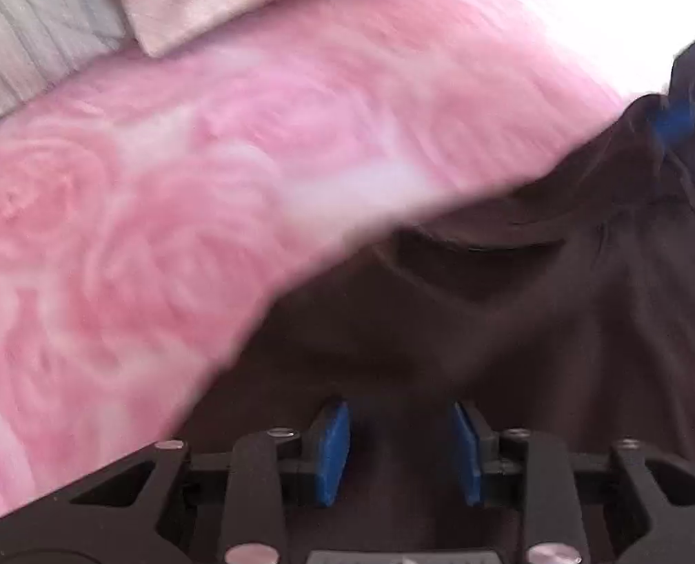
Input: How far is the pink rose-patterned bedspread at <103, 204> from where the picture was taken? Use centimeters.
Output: 26.9 cm
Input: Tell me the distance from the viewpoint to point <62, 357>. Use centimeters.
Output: 23.2 cm
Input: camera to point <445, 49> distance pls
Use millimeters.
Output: 341 mm
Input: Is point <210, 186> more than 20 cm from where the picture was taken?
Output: yep
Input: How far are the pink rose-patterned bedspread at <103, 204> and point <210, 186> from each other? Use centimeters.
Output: 6.5 cm
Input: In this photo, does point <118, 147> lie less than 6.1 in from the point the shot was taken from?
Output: nope
